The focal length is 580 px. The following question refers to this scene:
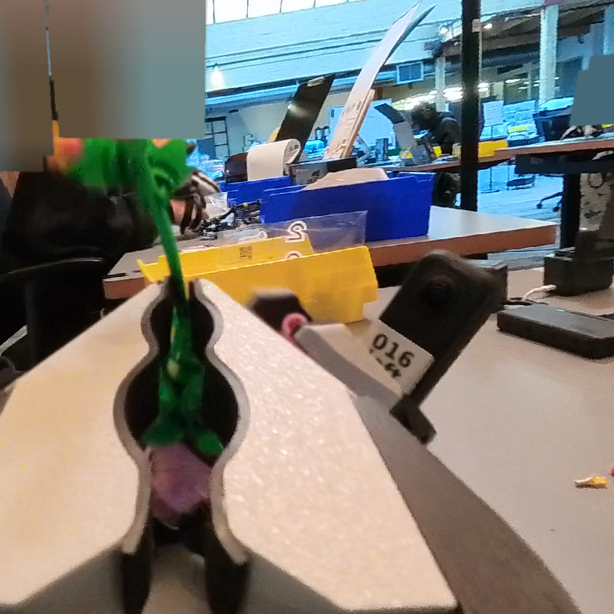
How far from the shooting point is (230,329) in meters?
0.111

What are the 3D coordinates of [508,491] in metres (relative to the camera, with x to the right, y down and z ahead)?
(0.123, 0.120, 0.400)

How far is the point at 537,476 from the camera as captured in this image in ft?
1.375

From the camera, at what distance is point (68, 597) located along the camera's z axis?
0.196ft

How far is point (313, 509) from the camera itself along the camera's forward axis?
0.248ft

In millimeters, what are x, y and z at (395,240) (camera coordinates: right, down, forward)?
(137, -110, 1051)

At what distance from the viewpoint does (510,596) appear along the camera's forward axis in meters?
0.070

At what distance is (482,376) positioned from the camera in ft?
1.939

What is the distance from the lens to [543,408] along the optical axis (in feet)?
1.700

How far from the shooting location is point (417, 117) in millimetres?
4987

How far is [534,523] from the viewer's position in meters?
0.367
